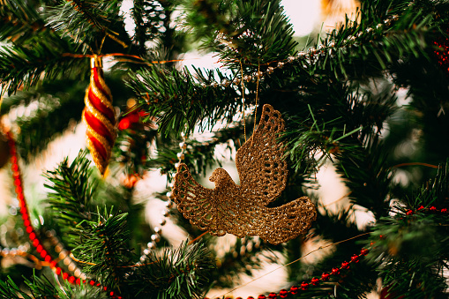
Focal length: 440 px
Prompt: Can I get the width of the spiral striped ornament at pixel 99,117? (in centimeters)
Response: roughly 2.9 centimeters

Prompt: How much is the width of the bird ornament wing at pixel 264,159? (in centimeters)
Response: roughly 4.3 centimeters

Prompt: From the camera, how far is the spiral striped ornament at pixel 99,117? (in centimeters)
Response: roughly 39.2 centimeters

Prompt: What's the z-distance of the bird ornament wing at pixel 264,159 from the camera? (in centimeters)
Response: roughly 37.1 centimeters

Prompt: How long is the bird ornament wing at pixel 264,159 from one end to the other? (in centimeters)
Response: roughly 8.3 centimeters

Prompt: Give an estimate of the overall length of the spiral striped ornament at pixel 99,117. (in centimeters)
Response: roughly 10.6 centimeters

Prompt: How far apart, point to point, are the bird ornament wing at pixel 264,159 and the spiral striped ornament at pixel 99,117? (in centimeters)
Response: roughly 15.2 centimeters

